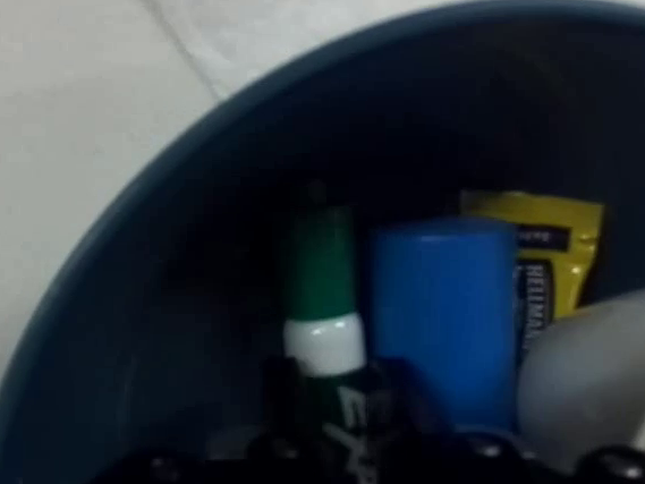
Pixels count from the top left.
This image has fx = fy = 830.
the marker @ <327, 345> depth (centimeters):
15.2
the surface at <67, 50> distance from lens (centimeters):
16.3
the yellow packet @ <544, 266> depth (from camera) (centimeters):
17.6
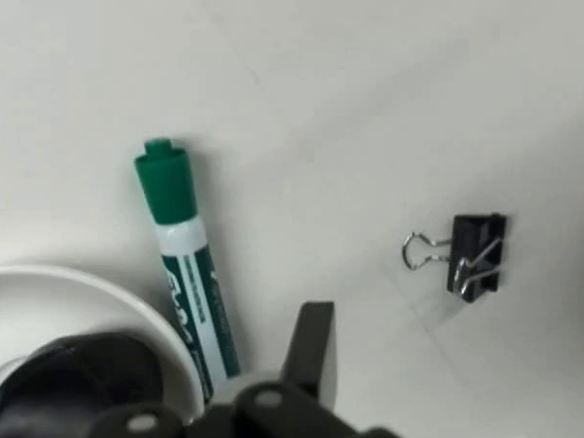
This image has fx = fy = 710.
the table @ <353, 9> depth (centimeters):
24.6
the surface at <222, 173> distance from lens (centimeters):
26.5
the surface at <308, 271> depth (from camera) (centimeters):
28.2
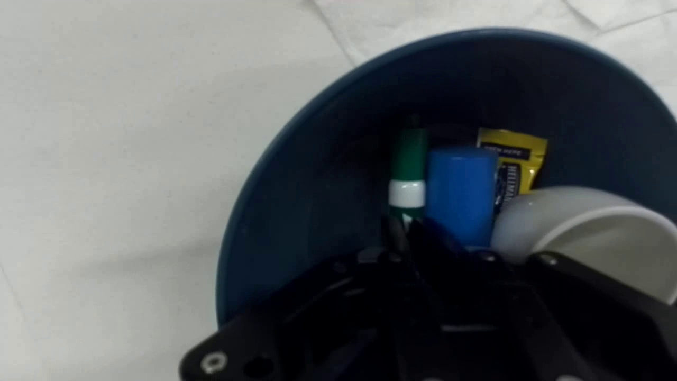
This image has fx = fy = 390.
the blue cylinder @ <460, 190> depth (centimeters):
14.9
the surface at <612, 210> distance from lens (centimeters):
13.6
the tipped white cup @ <549, 211> depth (from camera) (centimeters):
14.4
